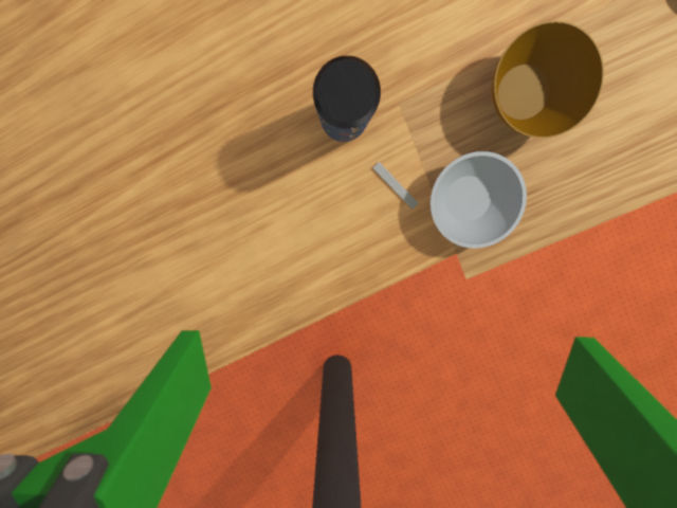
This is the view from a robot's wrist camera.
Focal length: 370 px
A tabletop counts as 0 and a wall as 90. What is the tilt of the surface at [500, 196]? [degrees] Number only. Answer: 48
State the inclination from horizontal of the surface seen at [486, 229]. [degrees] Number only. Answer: 53
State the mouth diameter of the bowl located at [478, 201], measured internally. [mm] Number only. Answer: 94
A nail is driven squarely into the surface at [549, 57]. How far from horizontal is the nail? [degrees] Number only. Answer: 32
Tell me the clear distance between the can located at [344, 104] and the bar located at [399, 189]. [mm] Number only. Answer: 36
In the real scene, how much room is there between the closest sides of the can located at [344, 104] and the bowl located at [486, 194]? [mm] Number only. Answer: 91
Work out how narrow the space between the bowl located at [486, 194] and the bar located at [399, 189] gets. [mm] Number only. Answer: 21
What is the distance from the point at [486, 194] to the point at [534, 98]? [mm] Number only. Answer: 112
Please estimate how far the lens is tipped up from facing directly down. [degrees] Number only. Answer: 12
